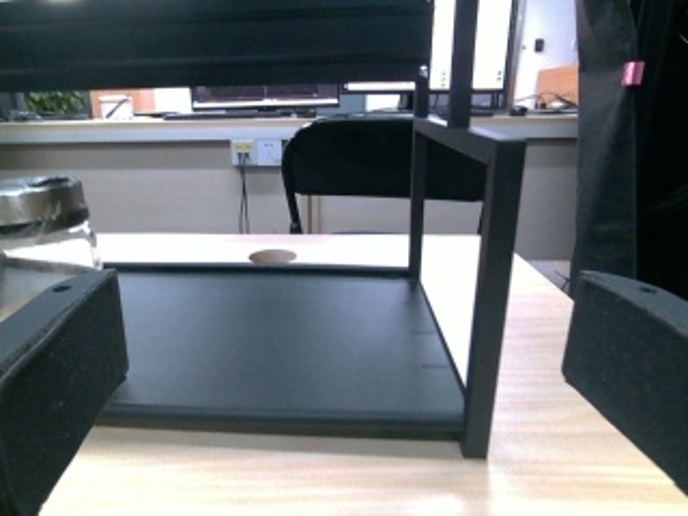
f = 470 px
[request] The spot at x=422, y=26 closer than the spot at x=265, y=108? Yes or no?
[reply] Yes.
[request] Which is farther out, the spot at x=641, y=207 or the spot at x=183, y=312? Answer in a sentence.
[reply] Ranking the spot at x=641, y=207 and the spot at x=183, y=312 by depth, the farther comes out as the spot at x=641, y=207.
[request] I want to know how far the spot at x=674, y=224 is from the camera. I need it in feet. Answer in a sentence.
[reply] The spot at x=674, y=224 has a depth from the camera of 4.4 feet.
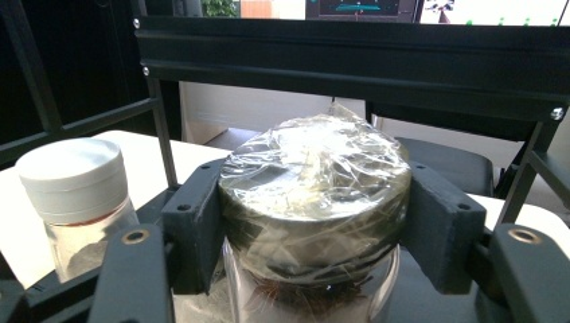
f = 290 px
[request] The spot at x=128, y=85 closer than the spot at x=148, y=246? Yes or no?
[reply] No.
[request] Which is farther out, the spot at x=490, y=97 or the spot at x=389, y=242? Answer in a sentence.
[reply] Ranking the spot at x=490, y=97 and the spot at x=389, y=242 by depth, the farther comes out as the spot at x=490, y=97.
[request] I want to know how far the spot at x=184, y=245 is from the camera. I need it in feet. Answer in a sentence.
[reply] The spot at x=184, y=245 has a depth from the camera of 0.2 feet.
